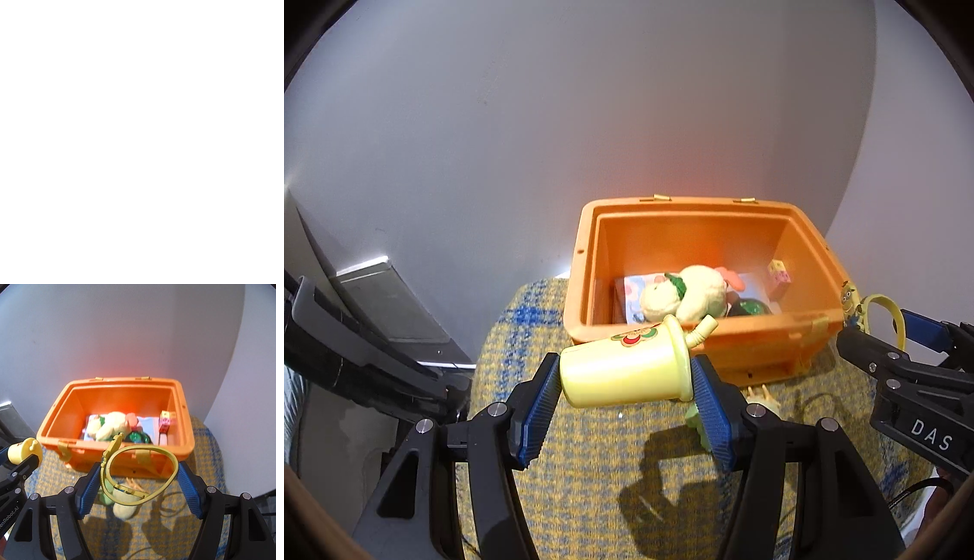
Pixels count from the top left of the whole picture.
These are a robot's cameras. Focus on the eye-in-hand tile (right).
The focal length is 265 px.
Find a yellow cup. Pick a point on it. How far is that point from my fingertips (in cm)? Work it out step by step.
Where the fingertips would meet: pixel (627, 357), depth ≈ 13.1 cm
Yellow cup: pixel (625, 370), depth ≈ 10.8 cm
Ahead = object depth − fingertip depth = 10.8 − 13.1 = -2.3 cm
Right of the fingertips ≈ -0.1 cm
Down from the fingertips ≈ 0.0 cm
Total distance = √(ahead² + right² + down²) = √((-2.3)² + (-0.1)² + 0.0²) = 2.3 cm
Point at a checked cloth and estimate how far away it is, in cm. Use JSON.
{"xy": [585, 473], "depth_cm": 22.5}
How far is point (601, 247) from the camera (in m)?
0.304
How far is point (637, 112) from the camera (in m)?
0.276
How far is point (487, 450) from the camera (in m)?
0.055
